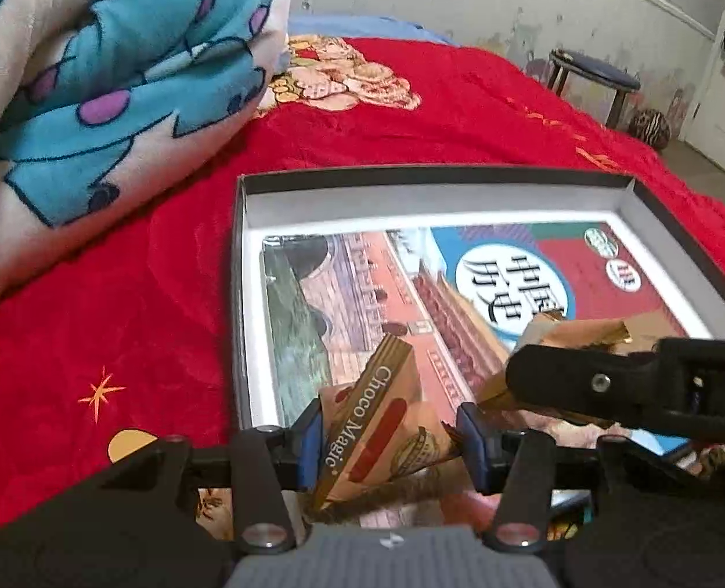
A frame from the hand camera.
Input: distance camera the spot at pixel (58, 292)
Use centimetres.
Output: 21.9 centimetres
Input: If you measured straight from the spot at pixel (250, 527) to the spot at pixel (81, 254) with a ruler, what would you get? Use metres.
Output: 0.256 metres
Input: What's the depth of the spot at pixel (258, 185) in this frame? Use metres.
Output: 0.252 metres
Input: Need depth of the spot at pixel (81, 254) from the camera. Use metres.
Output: 0.243 metres
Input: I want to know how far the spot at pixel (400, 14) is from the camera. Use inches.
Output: 40.9 inches
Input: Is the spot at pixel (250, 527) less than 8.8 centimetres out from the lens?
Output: yes
